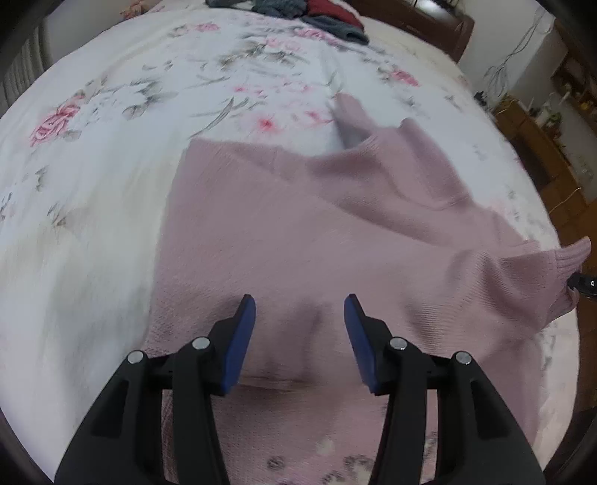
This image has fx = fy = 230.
How far does pixel (211, 341) lie from the point of view of this shot? Report lengths in cm. Reply in plain English.
Pixel (211, 341) has a depth from the camera of 7.7 cm.
What is the depth value of pixel (452, 313)? Report lengths in cm. Reply in plain English.
The z-distance from the camera to pixel (452, 313) is 16.2 cm.
Pixel (469, 197) or pixel (164, 345): which one is farther away from the camera? Reply in plain English.
Between pixel (469, 197) and pixel (164, 345), the one lying at greater depth is pixel (469, 197).
distance camera pixel (337, 345)
Report lengths in cm. Reply in plain English.
From the viewpoint of this photo, pixel (337, 345) is 13.2 cm away.
I'm wondering how far pixel (337, 345) is from pixel (431, 107). Report lengths in cm. Reply in plain English.
Measured in 3D, the distance from pixel (431, 107) to pixel (337, 345) is 51.7 cm.
